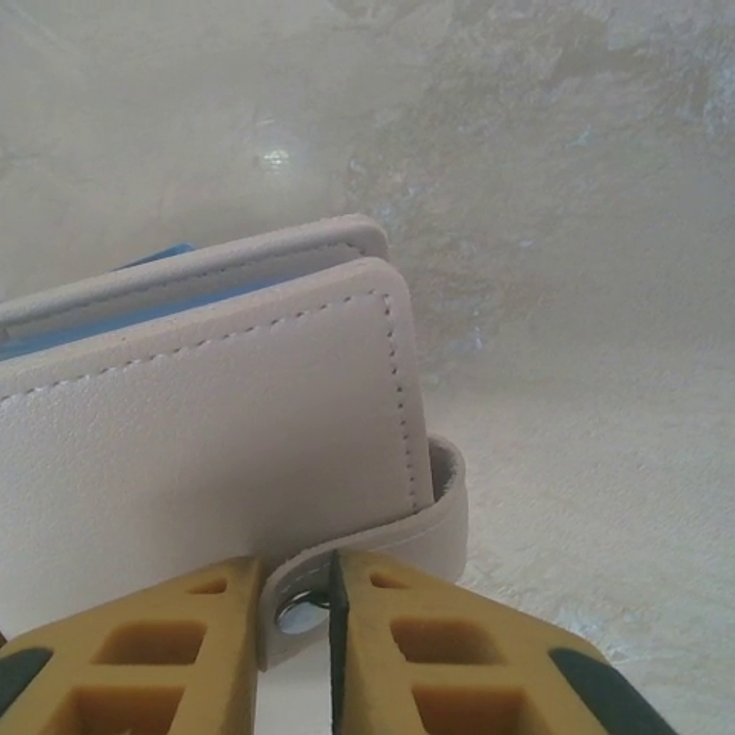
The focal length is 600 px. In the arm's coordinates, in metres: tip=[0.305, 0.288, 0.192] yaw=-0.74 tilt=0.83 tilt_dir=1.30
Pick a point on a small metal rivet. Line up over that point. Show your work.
Small metal rivet: pixel (305, 611)
Going straight down, the gripper lands at: (300, 581)
Error right in the picture ~ 0.001 m
Error up in the picture ~ -0.004 m
Picture right, in the arm's axes = (cos(yaw), sin(yaw)) = (cos(-0.74), sin(-0.74)) = (0.738, -0.674)
Picture up, in the arm's axes = (-sin(yaw), cos(yaw)) = (0.674, 0.738)
Move = error right * picture right + error up * picture up = 0.001 * (0.738, -0.674) + (-0.004) * (0.674, 0.738) = (-0.002, -0.004) m
Goal = tip + move = (0.305, 0.288) + (-0.002, -0.004) = (0.303, 0.284) m
Distance to move = sqrt((-0.002)**2 + (-0.004)**2) = 0.004 m
Lined up before the move (within 0.02 m)? 0.004 < 0.02, so yes
